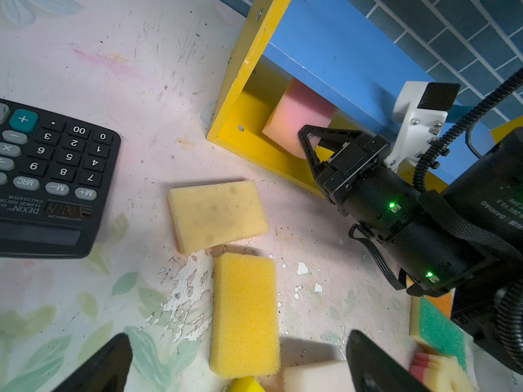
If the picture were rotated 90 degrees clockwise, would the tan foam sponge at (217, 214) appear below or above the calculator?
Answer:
below
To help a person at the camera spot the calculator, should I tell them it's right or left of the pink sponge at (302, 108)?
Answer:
left
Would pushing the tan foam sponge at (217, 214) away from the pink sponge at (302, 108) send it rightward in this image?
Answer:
no
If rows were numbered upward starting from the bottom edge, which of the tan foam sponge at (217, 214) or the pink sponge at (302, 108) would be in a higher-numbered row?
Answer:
the pink sponge
